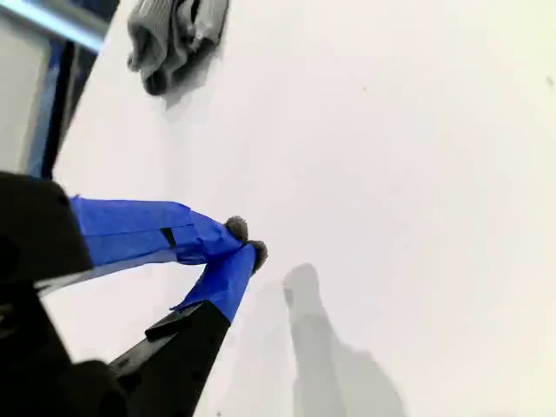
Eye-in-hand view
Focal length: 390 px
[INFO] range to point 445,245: 11 centimeters
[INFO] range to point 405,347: 11 centimeters
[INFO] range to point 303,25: 19 centimeters
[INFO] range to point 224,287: 11 centimeters
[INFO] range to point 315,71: 18 centimeters
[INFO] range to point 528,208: 10 centimeters
